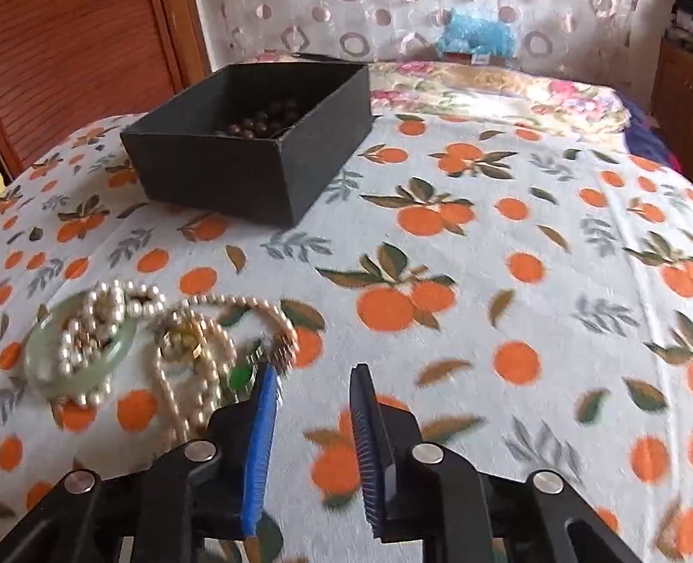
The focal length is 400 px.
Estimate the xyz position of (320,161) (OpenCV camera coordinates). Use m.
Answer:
(-0.014, -0.070, 0.224)

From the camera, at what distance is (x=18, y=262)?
0.229m

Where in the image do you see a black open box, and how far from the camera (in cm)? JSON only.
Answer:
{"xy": [251, 141], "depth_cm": 18.3}

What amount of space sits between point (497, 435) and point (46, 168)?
1.574ft

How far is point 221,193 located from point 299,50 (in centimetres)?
207.7

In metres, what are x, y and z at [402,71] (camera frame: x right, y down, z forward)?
(0.192, -0.681, 1.162)

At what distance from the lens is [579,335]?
0.159m

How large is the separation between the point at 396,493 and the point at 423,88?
3.983 ft

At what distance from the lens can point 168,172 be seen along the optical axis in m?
0.227

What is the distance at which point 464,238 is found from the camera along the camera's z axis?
0.674 feet

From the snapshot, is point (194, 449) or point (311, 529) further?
point (311, 529)

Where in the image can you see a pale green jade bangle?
[51, 360]

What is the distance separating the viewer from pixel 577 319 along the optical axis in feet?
0.538

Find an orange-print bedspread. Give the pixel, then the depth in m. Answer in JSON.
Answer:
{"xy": [542, 328], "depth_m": 0.164}

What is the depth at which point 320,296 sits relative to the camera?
186 millimetres

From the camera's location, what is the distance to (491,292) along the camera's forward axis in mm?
180

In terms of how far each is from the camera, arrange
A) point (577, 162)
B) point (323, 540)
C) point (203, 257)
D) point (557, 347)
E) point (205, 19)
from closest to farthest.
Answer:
1. point (323, 540)
2. point (557, 347)
3. point (203, 257)
4. point (577, 162)
5. point (205, 19)

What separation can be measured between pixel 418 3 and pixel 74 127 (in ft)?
5.309

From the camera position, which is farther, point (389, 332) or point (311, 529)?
point (389, 332)

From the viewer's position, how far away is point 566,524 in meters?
0.055
